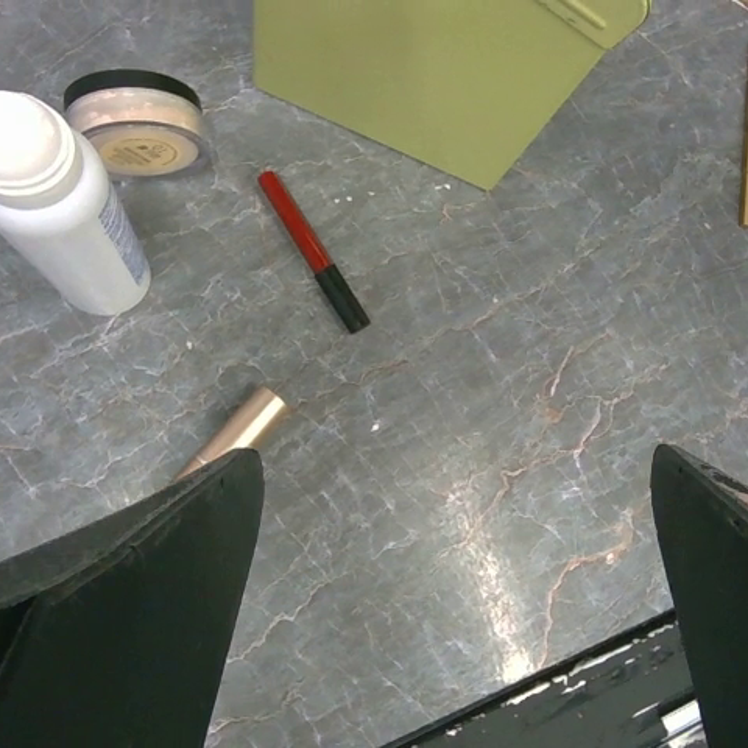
Operator: If the wrist turned the camera away from the white bottle cap located at (13, 141), would it be turning left or right?
Robot: Right
Operator: If you stood in front of the camera facing into its lens, which hand would be on the side of the white bottle cap located at (13, 141): right or left?
Robot: Right
